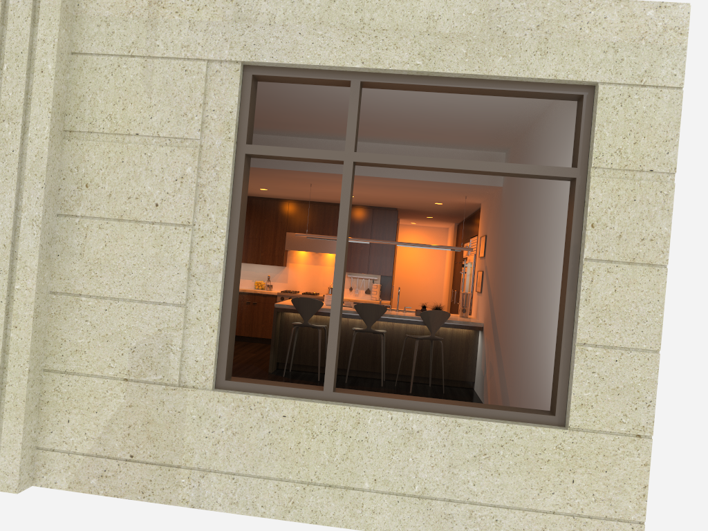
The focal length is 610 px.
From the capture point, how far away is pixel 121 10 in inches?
164

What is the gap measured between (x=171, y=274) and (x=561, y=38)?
2.96m

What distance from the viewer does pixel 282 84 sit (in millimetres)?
5280

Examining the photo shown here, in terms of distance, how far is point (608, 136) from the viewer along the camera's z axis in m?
3.85

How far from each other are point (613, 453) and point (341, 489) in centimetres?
173

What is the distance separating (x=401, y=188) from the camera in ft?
27.0

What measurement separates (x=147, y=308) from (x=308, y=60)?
1.96 metres

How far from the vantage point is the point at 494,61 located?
3912 millimetres

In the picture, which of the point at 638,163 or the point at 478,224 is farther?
the point at 478,224

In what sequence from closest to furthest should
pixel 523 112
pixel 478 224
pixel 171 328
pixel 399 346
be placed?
pixel 171 328 < pixel 523 112 < pixel 399 346 < pixel 478 224

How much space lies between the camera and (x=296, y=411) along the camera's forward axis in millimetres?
4012

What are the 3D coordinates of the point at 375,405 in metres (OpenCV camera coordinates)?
(0.14, 0.92, 4.05)

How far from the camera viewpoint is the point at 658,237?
3827 mm

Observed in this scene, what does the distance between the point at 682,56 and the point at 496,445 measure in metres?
2.70

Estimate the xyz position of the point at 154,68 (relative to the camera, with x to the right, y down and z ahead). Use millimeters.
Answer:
(-1347, -1328, 4139)

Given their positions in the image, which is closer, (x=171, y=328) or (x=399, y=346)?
(x=171, y=328)

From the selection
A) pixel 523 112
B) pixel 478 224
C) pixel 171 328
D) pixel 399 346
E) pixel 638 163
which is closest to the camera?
pixel 638 163

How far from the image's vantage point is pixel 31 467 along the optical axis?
165 inches

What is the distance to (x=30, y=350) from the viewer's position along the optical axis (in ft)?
13.3

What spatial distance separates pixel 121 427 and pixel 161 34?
2.67 metres

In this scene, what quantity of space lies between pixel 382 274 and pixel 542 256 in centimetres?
602

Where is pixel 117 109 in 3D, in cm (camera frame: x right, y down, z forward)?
(-161, -106, 417)
